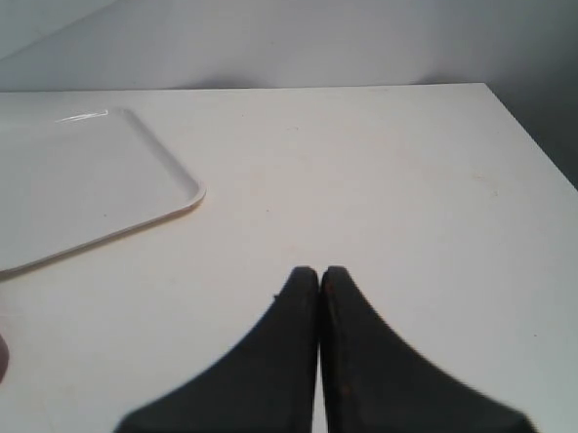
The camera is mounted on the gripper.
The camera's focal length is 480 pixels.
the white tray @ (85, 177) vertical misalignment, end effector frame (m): 0.08 down
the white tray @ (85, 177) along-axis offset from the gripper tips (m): 0.36
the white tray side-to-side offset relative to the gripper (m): 0.23 left
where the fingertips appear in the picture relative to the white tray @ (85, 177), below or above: below
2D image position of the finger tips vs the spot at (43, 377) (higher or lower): higher
